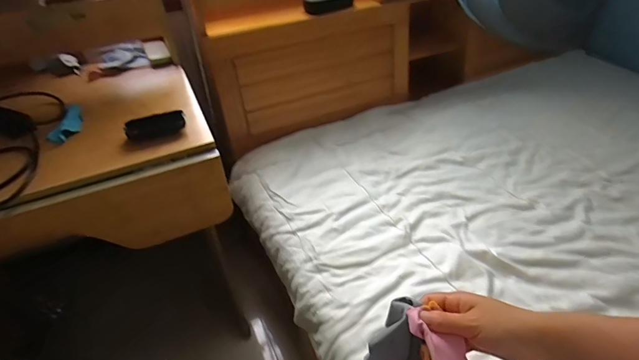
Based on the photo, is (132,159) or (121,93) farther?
(121,93)

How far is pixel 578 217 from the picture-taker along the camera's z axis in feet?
3.016

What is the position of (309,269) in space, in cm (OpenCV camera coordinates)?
(-2.1, 19.5, 83.0)

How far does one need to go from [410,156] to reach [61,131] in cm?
86.7

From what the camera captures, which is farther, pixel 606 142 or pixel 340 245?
pixel 606 142

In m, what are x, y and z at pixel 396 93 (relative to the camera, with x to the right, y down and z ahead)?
(0.269, -0.303, 1.326)

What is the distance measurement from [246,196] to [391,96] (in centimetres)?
63.2

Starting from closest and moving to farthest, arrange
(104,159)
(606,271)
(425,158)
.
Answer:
(104,159), (606,271), (425,158)

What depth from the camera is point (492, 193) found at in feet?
3.233

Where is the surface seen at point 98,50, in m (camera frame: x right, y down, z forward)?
(-0.583, -0.340, 0.999)

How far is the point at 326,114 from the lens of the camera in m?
1.239

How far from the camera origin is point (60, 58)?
93.9 centimetres

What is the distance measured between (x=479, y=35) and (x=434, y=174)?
688 millimetres

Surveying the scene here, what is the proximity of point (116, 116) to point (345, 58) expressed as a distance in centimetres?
67.9

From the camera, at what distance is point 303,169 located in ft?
3.405

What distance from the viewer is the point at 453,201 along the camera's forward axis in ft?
3.158

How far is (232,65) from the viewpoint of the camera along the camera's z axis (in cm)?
103.0

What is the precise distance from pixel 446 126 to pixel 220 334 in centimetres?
99.6

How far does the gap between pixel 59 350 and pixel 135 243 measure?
2.152 ft

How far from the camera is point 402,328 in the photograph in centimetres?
40.0

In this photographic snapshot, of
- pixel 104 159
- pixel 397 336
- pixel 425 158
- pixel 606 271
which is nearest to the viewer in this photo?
pixel 397 336

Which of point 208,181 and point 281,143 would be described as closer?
point 208,181

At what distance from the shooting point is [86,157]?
2.319ft
